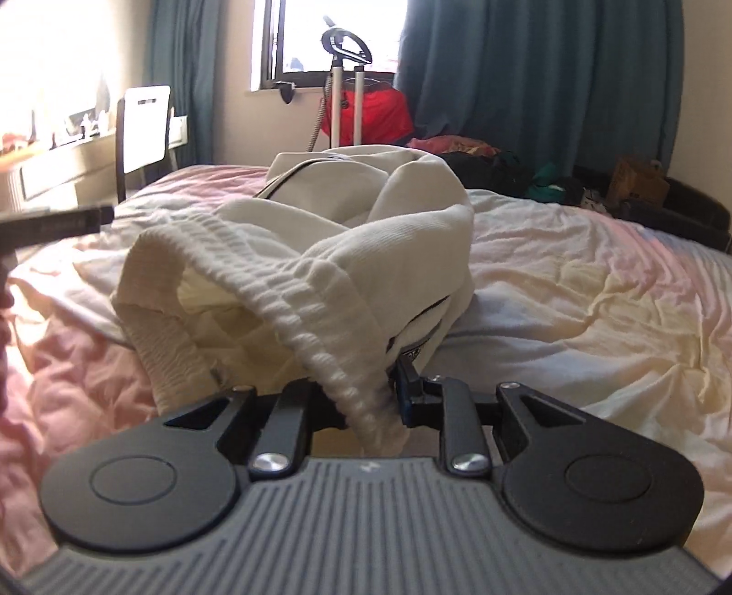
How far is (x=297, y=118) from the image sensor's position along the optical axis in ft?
5.284

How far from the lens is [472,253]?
44.8 centimetres

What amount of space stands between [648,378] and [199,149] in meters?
2.113

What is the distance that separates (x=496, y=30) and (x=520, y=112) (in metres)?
0.428

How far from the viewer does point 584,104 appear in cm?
124.8

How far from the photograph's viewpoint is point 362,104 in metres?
1.231

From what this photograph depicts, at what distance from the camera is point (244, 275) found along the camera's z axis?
103 mm

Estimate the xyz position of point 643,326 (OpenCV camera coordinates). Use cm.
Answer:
(34.1, 5.4, 32.6)

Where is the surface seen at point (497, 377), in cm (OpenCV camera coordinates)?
(10.1, 7.6, 25.5)

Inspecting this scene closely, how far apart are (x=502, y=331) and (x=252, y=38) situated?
1950 mm

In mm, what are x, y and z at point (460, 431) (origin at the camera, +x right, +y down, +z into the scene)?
(19, 32, 67)

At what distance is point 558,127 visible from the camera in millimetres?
1356

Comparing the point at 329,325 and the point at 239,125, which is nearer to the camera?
the point at 329,325

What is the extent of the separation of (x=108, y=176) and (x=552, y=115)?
7.061 ft

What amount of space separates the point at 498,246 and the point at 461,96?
123.5 centimetres

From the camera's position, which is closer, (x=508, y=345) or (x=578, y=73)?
(x=508, y=345)

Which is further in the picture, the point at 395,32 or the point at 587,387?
the point at 395,32

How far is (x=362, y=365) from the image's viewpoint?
0.351 ft

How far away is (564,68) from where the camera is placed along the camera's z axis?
3.943 ft

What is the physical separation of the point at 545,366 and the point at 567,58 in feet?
5.482

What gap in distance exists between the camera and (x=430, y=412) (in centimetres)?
9.0

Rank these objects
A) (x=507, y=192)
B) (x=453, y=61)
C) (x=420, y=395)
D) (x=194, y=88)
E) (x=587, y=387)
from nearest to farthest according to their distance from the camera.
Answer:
(x=420, y=395)
(x=587, y=387)
(x=507, y=192)
(x=453, y=61)
(x=194, y=88)

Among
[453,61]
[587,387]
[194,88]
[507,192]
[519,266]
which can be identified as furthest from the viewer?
[194,88]
